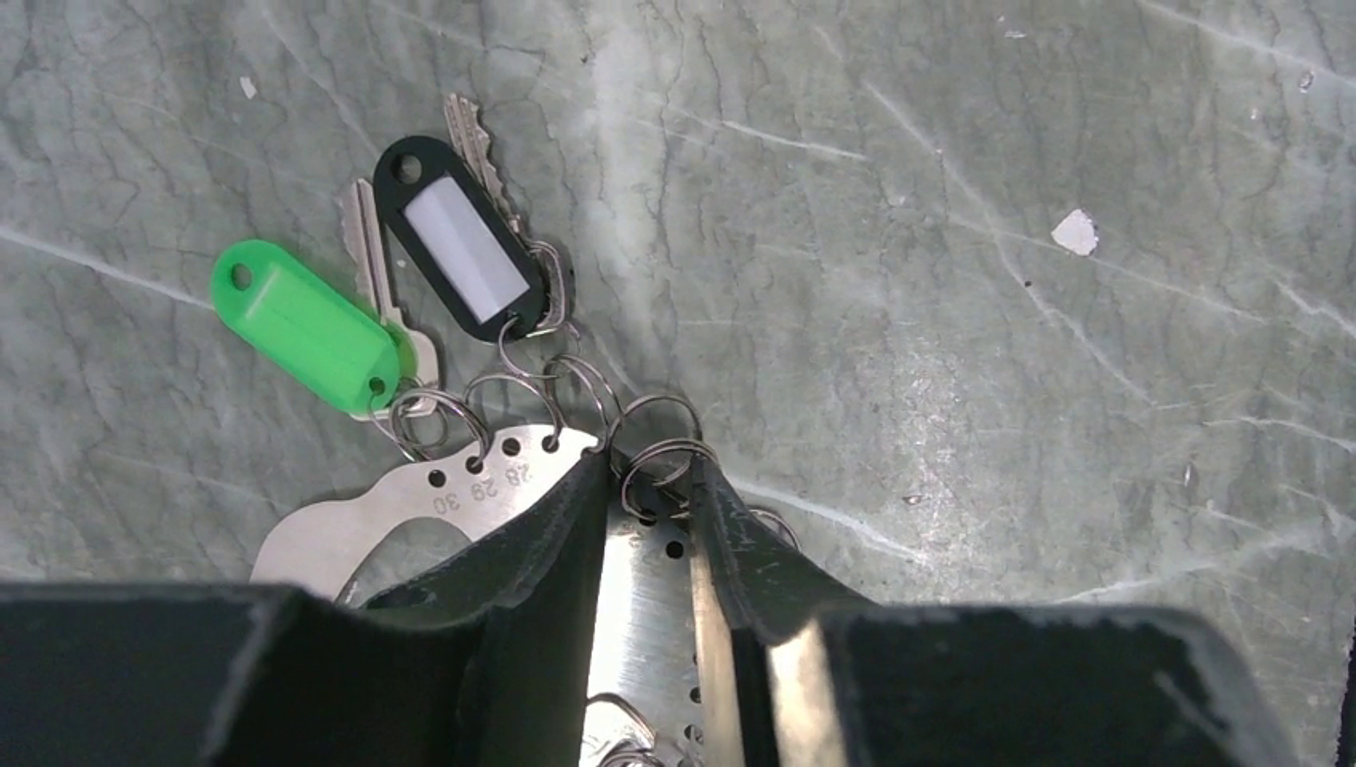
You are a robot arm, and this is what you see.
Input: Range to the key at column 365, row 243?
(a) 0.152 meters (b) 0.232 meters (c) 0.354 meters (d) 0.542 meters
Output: a
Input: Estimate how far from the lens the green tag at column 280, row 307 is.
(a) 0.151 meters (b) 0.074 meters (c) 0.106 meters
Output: a
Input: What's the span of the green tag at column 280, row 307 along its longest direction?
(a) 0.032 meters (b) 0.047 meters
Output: b
